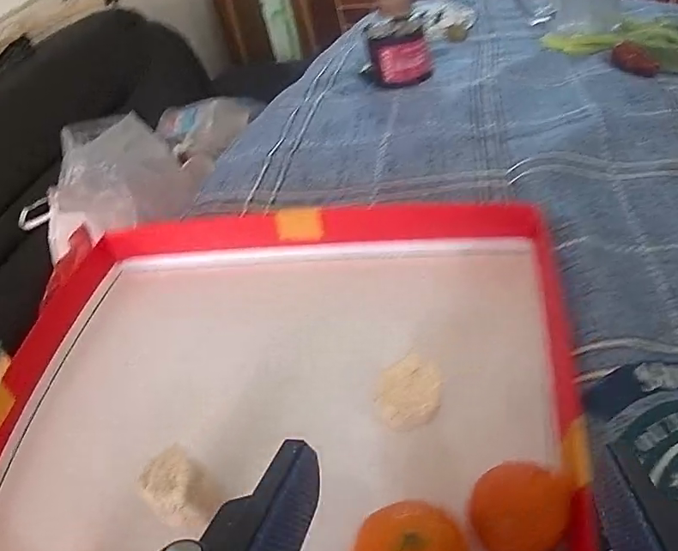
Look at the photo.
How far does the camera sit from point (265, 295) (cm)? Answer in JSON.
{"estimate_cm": 27.0}
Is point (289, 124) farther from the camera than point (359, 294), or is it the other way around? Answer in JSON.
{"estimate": "point (289, 124)"}
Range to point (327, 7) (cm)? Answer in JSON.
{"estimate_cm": 121.6}
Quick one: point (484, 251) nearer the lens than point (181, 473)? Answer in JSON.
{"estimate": false}
